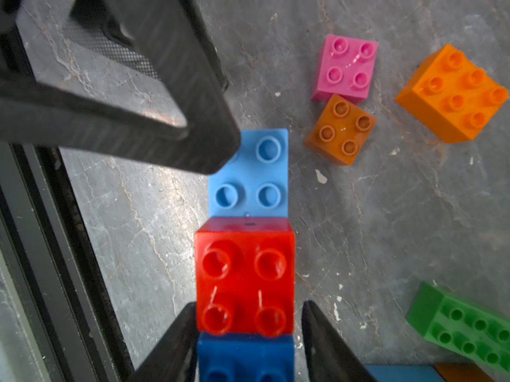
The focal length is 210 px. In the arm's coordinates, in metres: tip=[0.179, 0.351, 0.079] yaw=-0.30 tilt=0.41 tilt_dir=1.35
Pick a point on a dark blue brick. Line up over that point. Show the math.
Dark blue brick: at (245, 357)
Going straight down, the gripper lands at: (251, 312)
Offset right in the image ≈ -0.001 m
Offset up in the image ≈ 0.000 m
Image right, in the arm's axes = (cos(yaw), sin(yaw)) = (cos(-0.30), sin(-0.30)) = (0.955, -0.296)
Image up, in the arm's axes = (-sin(yaw), cos(yaw)) = (0.296, 0.955)
Move = offset right × image right + offset up × image up = -0.001 × (0.955, -0.296) + 0.000 × (0.296, 0.955) = (-0.001, 0.000) m
New position = tip + move = (0.179, 0.351) + (-0.001, 0.000) = (0.178, 0.351) m
Length of the move = √((-0.001)² + 0.000²) = 0.001 m
Lined up before the move (within 0.02 m)? 0.001 < 0.02, so yes
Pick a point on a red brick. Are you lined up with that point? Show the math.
Red brick: at (245, 274)
Going straight down, the gripper lands at: (251, 312)
Offset right in the image ≈ -0.002 m
Offset up in the image ≈ 0.026 m
Image right, in the arm's axes = (cos(yaw), sin(yaw)) = (cos(-0.30), sin(-0.30)) = (0.955, -0.296)
Image up, in the arm's axes = (-sin(yaw), cos(yaw)) = (0.296, 0.955)
Move = offset right × image right + offset up × image up = -0.002 × (0.955, -0.296) + 0.026 × (0.296, 0.955) = (0.006, 0.025) m
New position = tip + move = (0.179, 0.351) + (0.006, 0.025) = (0.185, 0.376) m
Length of the move = √(0.006² + 0.025²) = 0.026 m
Lined up (within 0.02 m)? 0.026 ≥ 0.02, so no
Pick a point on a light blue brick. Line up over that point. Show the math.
Light blue brick: at (248, 175)
Going straight down, the gripper lands at: (251, 312)
Offset right in the image ≈ -0.002 m
Offset up in the image ≈ 0.057 m
Image right, in the arm's axes = (cos(yaw), sin(yaw)) = (cos(-0.30), sin(-0.30)) = (0.955, -0.296)
Image up, in the arm's axes = (-sin(yaw), cos(yaw)) = (0.296, 0.955)
Move = offset right × image right + offset up × image up = -0.002 × (0.955, -0.296) + 0.057 × (0.296, 0.955) = (0.015, 0.055) m
New position = tip + move = (0.179, 0.351) + (0.015, 0.055) = (0.194, 0.406) m
Length of the move = √(0.015² + 0.055²) = 0.057 m
Lined up before the move (within 0.02 m)? 0.057 ≥ 0.02, so no
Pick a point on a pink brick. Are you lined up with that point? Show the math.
Pink brick: at (344, 69)
Going straight down, the gripper lands at: (251, 312)
Offset right in the image ≈ 0.054 m
Offset up in the image ≈ 0.119 m
Image right, in the arm's axes = (cos(yaw), sin(yaw)) = (cos(-0.30), sin(-0.30)) = (0.955, -0.296)
Image up, in the arm's axes = (-sin(yaw), cos(yaw)) = (0.296, 0.955)
Move = offset right × image right + offset up × image up = 0.054 × (0.955, -0.296) + 0.119 × (0.296, 0.955) = (0.087, 0.098) m
New position = tip + move = (0.179, 0.351) + (0.087, 0.098) = (0.266, 0.449) m
Length of the move = √(0.087² + 0.098²) = 0.131 m
Lined up (within 0.02 m)? 0.131 ≥ 0.02, so no
